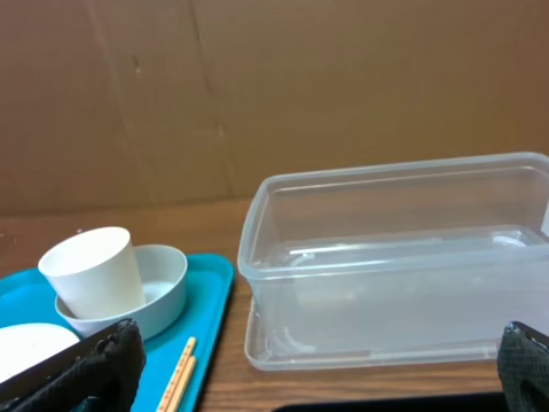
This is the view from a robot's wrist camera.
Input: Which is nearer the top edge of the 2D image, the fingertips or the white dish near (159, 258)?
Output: The white dish near (159, 258) is closer to the top edge than the fingertips.
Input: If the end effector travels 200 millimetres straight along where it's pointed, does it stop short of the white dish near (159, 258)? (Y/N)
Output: Y
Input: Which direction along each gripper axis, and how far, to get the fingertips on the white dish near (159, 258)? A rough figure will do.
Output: Go 181 millimetres to the left, 159 millimetres down and 282 millimetres forward.
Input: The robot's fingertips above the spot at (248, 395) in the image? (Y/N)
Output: Y.
